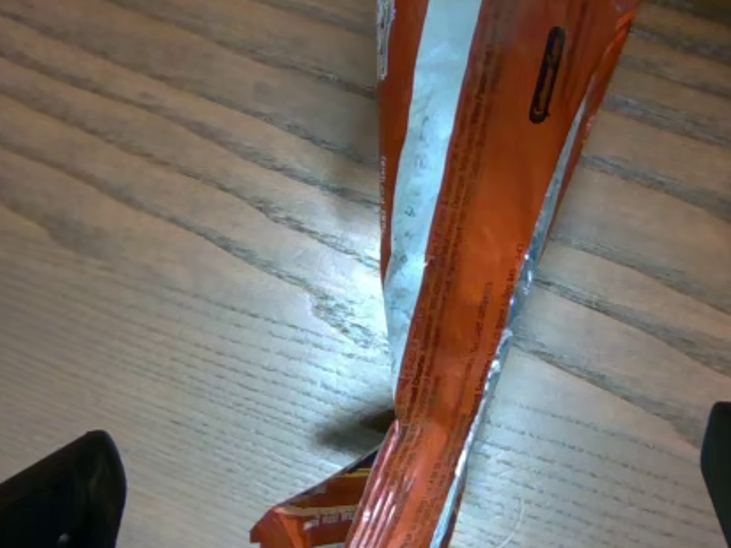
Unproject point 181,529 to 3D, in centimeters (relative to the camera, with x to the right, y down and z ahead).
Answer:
(-6.4, 9.0, 20.8)

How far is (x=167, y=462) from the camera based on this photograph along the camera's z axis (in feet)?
0.64

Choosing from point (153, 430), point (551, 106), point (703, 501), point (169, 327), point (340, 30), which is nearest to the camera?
point (551, 106)

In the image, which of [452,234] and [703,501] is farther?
[703,501]

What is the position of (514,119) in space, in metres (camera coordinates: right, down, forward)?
(0.024, -0.025, 0.089)

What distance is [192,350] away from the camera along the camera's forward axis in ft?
0.55

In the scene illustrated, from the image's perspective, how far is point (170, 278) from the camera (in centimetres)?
16.0

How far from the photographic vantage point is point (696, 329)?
120mm

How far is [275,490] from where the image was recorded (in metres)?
0.18

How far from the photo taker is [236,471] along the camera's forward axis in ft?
0.61

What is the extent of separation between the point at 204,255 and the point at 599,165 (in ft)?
0.33

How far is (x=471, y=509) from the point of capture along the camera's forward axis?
0.16 m

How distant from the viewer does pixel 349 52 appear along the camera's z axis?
118 mm

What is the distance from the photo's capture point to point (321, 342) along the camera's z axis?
0.15m

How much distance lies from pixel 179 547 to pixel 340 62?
7.14 inches

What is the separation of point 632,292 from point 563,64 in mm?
57

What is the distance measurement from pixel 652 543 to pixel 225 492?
12.8 cm

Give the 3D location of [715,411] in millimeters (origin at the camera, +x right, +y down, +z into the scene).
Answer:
(56, 22, 89)

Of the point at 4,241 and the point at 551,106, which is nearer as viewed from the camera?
the point at 551,106

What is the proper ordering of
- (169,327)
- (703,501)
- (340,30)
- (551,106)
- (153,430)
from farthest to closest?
(153,430), (169,327), (703,501), (340,30), (551,106)

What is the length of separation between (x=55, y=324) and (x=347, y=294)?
0.10m

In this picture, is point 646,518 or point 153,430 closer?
point 646,518

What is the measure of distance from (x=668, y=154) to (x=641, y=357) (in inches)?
1.84
